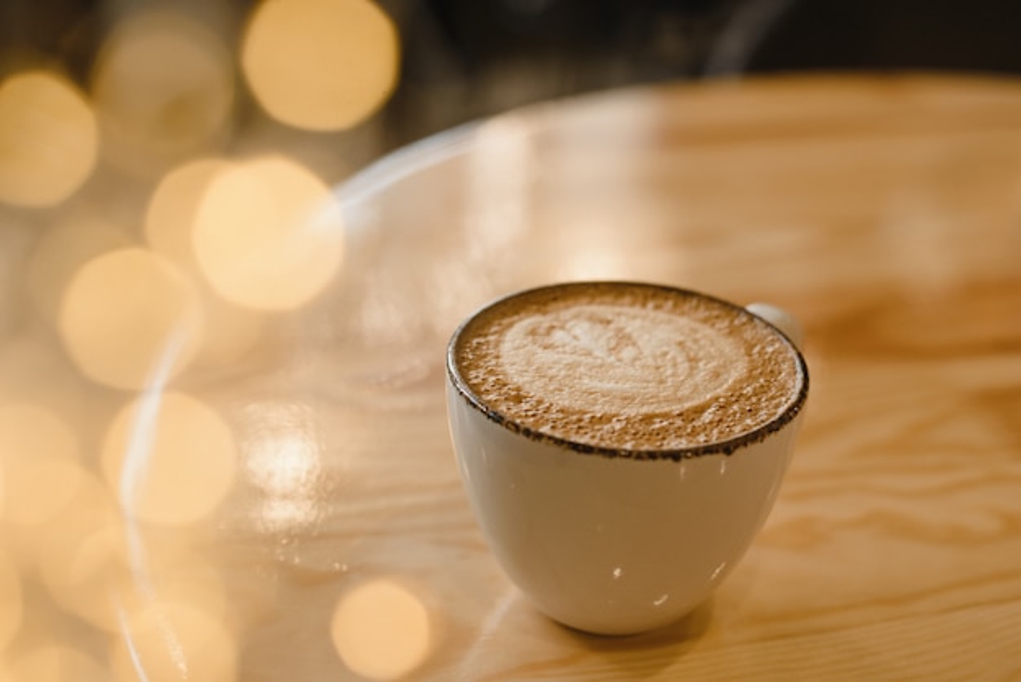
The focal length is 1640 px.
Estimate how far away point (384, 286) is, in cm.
62.4
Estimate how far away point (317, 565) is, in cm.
47.0
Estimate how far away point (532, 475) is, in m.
0.413
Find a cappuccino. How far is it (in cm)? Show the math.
Position in the image: (628, 367)
Edge pixels: (449, 354), (804, 384)
Size in the image = √((804 - 449)² + (384 - 354)²) = 356 px
Actual size ≈ 9.8 cm
Depth = focal length × actual size / size in the image = 1640 × 9.8 / 356 = 45.1 cm
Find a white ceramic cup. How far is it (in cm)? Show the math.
Position in the image: (617, 509)
Edge pixels: (477, 516), (773, 500)
Size in the image = √((773 - 477)² + (516 - 500)²) = 296 px
Actual size ≈ 7.7 cm
Depth = focal length × actual size / size in the image = 1640 × 7.7 / 296 = 42.7 cm
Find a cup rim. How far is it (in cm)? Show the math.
Position in the image: (620, 451)
Edge pixels: (447, 366), (806, 402)
Size in the image = √((806 - 447)² + (402 - 366)²) = 361 px
Actual size ≈ 9.1 cm
Depth = focal length × actual size / size in the image = 1640 × 9.1 / 361 = 41.3 cm
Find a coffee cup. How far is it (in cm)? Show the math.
Position in the image: (623, 442)
Edge pixels: (499, 560), (767, 305)
Size in the image = √((767 - 499)² + (560 - 305)²) = 370 px
Actual size ≈ 9.7 cm
Depth = focal length × actual size / size in the image = 1640 × 9.7 / 370 = 43.0 cm
